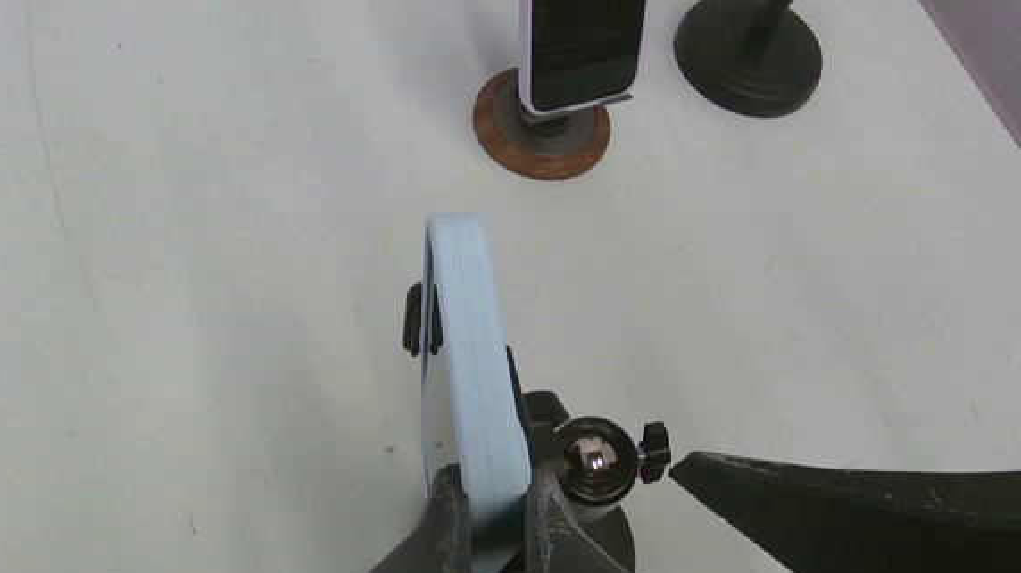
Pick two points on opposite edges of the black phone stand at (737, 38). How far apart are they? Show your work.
Physical size ≈ 10.9 cm
Edges: (674, 42), (813, 34)
Size in the image = √((813 - 674)² + (42 - 34)²) = 139 px
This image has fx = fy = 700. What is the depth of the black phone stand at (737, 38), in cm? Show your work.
Distance from the camera = focal length · physical size / size in the image = 700 · 10.9 / 139 = 54.9 cm
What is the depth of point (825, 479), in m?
0.175
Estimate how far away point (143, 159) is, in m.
0.420
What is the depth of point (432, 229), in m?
0.147
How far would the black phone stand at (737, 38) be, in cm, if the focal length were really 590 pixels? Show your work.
Distance from the camera = focal length · physical size / size in the image = 590 · 10.9 / 139 = 46.3 cm
